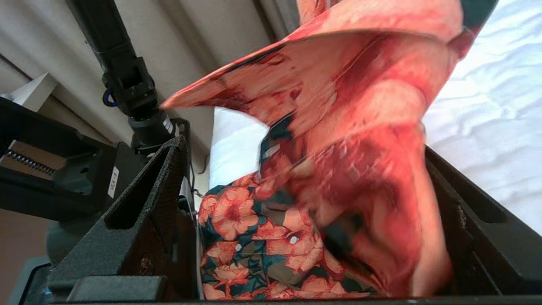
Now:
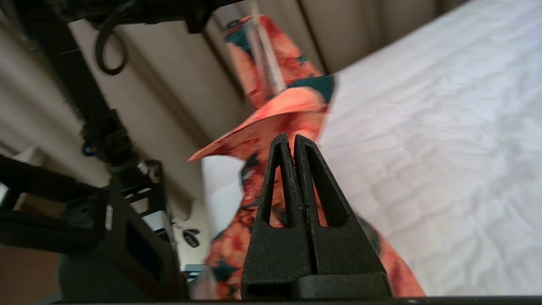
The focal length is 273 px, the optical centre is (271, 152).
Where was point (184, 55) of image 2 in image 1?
out of view
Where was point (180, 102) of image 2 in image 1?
[200, 34]
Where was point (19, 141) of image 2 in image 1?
[31, 64]
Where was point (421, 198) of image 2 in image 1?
[513, 168]
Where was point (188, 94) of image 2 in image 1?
[210, 26]
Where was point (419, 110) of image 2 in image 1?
[521, 46]
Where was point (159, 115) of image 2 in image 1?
[175, 48]
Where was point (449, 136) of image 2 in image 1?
out of view
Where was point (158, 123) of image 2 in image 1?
[174, 57]
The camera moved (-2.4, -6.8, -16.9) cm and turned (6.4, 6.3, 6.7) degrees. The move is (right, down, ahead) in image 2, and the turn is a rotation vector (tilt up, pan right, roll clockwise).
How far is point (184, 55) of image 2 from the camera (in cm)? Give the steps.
Match in image 1: out of view, so can't triangulate
Depth ≈ 114.8 cm
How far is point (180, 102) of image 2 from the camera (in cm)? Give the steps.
Match in image 1: (200, 34)
Lens distortion: small
Without the rotation = (200, 34) rotated by (-6.4, -6.3, -6.7) degrees = (159, 76)
Shift in y = 76 - 102 = -26 px
Pixels from centre = 76 - 152 = -76 px
Depth = (focal length × move down - pixels from centre × move ahead) / shift = (273 × (-6.8) - (-76) × (-16.9)) / (-26) = (-1856.4 - 1284.4) / (-26) = -3140.8 / (-26) = 120.8 cm
